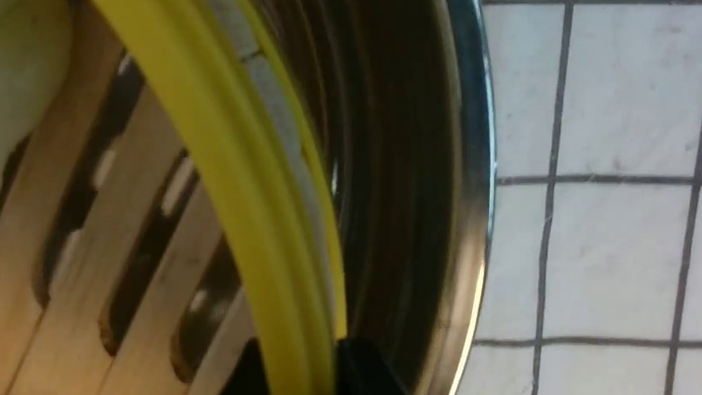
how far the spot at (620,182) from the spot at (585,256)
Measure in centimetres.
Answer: 2.2 cm
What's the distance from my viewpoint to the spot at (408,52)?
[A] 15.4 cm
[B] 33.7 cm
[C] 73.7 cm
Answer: A
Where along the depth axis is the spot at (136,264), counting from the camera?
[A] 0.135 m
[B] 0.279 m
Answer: A
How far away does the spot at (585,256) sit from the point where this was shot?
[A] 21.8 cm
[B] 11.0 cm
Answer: A
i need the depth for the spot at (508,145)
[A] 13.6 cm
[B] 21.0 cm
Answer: B
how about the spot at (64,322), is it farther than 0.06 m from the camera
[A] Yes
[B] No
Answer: A
